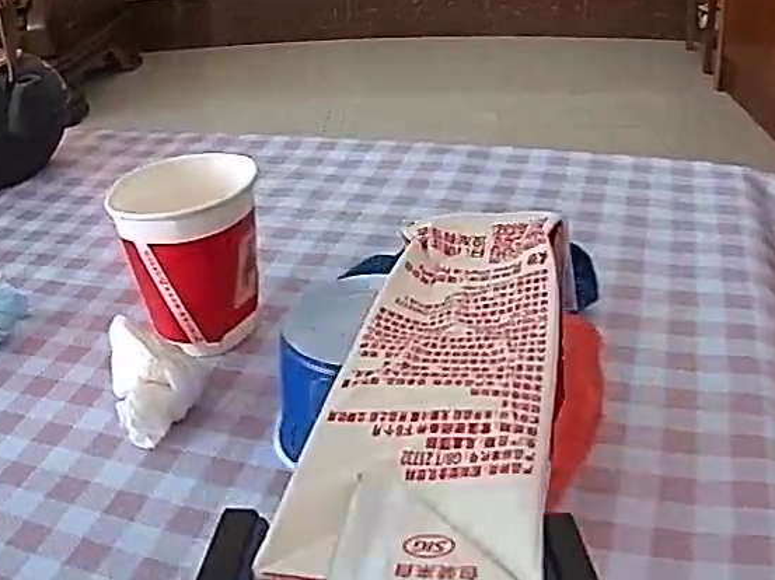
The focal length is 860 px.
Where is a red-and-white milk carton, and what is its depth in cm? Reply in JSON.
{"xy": [433, 470], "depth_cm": 11.8}
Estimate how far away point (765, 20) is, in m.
1.820
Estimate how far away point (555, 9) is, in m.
2.633
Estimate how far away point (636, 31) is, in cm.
264.2
